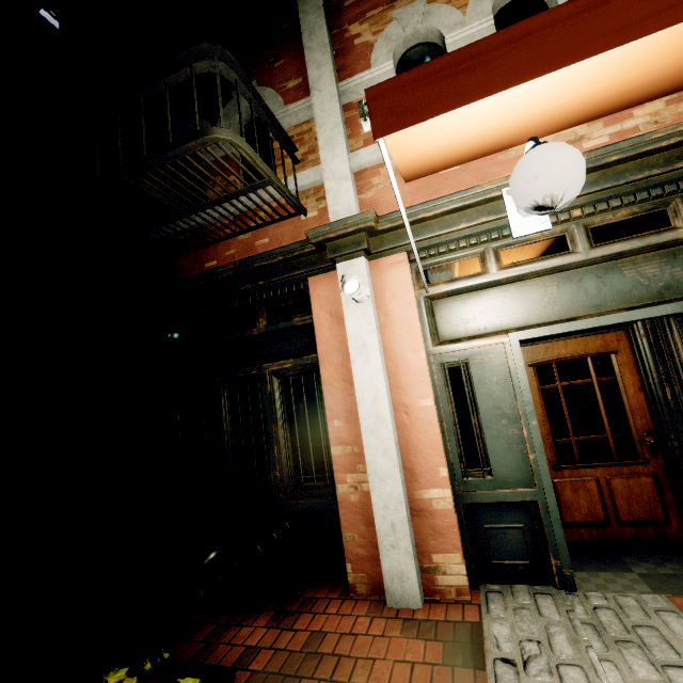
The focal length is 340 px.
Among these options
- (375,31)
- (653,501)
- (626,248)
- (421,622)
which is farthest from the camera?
(375,31)

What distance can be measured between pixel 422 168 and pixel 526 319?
163 cm

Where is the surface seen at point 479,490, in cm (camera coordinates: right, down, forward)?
(123, 132, 303)

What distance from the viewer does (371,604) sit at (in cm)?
296

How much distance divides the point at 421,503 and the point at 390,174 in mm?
2662

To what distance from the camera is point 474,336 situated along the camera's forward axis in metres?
3.21

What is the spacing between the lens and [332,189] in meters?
3.50

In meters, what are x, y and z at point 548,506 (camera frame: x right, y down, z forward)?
(1.70, 1.35, 2.80)

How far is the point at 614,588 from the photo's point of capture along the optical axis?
2.99m

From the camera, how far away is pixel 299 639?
2641 millimetres

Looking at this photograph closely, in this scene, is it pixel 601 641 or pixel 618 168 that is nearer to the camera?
pixel 601 641

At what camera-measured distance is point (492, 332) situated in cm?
318

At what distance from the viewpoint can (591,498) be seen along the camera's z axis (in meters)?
3.66

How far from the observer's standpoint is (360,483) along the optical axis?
3.23 metres

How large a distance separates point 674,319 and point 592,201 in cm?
157

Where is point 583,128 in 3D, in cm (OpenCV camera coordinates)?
(208, -183, 294)

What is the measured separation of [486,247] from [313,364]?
82.0 inches

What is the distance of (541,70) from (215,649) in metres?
4.07

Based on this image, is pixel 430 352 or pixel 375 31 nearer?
pixel 430 352

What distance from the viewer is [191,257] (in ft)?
13.9

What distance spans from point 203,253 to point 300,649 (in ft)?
13.1

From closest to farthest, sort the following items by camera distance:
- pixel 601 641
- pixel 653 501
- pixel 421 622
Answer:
pixel 601 641, pixel 421 622, pixel 653 501

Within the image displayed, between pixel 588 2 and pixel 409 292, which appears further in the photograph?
pixel 409 292
